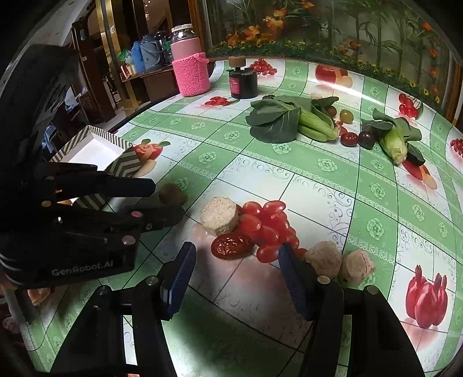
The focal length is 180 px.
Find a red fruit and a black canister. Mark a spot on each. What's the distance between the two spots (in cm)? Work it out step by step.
Red fruit: at (267, 253), depth ≈ 12.7 cm
Black canister: at (243, 80), depth ≈ 28.5 cm
Offset in the image plane ≈ 26.7 cm
Depth offset = 28.5 - 12.7 = 15.8 cm
Distance = √(offset in the image plane² + depth offset²) = √(26.7² + 15.8²) = 31.0 cm
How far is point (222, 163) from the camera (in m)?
0.194
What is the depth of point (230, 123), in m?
0.249
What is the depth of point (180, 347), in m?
0.086
